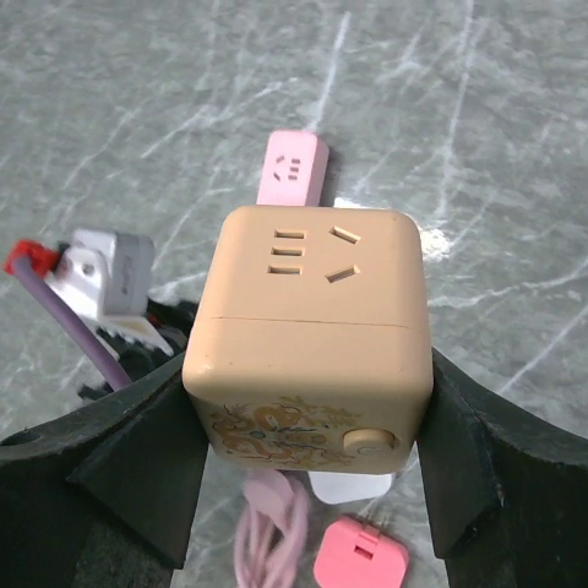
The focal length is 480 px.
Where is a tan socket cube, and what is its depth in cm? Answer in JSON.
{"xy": [309, 366], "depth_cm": 10.2}
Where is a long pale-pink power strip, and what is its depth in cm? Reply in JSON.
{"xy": [298, 156], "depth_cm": 36.5}
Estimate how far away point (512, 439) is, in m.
0.074
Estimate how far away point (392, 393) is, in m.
0.103
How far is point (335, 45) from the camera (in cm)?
39.2
